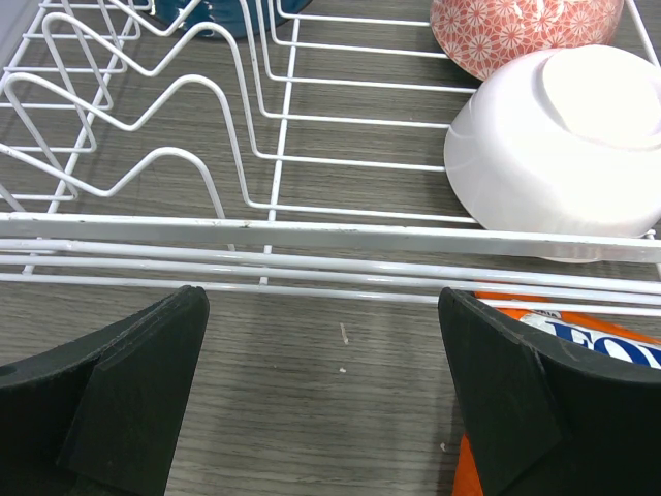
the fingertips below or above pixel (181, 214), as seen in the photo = below
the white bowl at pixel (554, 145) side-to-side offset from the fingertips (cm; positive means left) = -9.5
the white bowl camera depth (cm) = 16.5
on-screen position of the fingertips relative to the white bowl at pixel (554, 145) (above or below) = below
